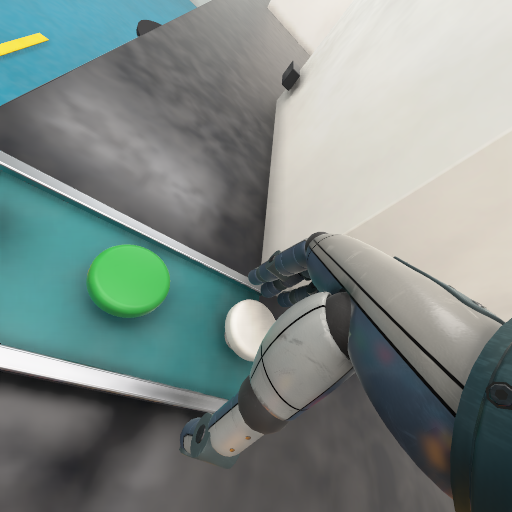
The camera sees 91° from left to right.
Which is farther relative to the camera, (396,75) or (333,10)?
(333,10)

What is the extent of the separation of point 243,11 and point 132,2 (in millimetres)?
2208

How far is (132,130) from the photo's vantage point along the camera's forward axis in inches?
11.16

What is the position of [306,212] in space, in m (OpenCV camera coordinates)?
(0.057, -0.049, 0.279)

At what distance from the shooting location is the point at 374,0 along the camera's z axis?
41.6 centimetres

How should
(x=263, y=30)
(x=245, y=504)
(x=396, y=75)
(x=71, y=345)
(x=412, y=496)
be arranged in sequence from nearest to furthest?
(x=71, y=345), (x=245, y=504), (x=396, y=75), (x=412, y=496), (x=263, y=30)

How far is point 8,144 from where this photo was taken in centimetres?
19.3

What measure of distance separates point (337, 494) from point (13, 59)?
200.7 centimetres

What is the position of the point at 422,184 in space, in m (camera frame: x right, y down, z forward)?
(0.115, -0.049, 0.172)

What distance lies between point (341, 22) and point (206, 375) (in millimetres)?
693

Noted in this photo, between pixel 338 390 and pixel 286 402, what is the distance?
0.247 metres

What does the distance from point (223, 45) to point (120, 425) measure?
785 millimetres

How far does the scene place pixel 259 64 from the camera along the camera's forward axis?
0.743m

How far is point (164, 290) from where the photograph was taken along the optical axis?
14.9cm

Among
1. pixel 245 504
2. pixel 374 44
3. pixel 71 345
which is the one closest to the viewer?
pixel 71 345

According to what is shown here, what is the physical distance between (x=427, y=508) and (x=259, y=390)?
1.218 ft

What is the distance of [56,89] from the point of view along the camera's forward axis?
0.805 feet

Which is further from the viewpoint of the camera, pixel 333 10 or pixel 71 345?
pixel 333 10

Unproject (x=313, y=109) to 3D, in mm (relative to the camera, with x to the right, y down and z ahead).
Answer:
(95, -242, 412)

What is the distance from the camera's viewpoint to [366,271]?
81 mm

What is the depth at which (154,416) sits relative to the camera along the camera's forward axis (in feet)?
0.550

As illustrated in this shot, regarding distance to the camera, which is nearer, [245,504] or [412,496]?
[245,504]

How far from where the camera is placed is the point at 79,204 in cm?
16.6
